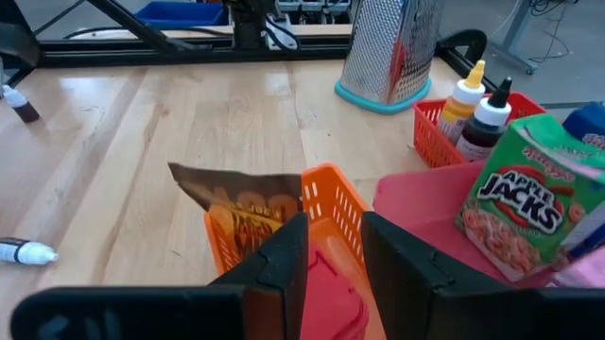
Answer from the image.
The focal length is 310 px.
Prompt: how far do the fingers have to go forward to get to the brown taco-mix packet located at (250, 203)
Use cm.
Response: 6 centimetres.

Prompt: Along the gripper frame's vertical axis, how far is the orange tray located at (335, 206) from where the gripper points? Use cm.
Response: 7 centimetres down.

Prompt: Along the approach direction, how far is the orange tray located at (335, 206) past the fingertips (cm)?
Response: 15 centimetres.

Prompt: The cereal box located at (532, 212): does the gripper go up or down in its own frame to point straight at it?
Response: Down.

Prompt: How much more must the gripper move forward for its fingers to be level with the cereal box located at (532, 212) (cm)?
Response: 10 centimetres.

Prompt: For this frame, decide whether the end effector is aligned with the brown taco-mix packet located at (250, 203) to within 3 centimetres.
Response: Nope.

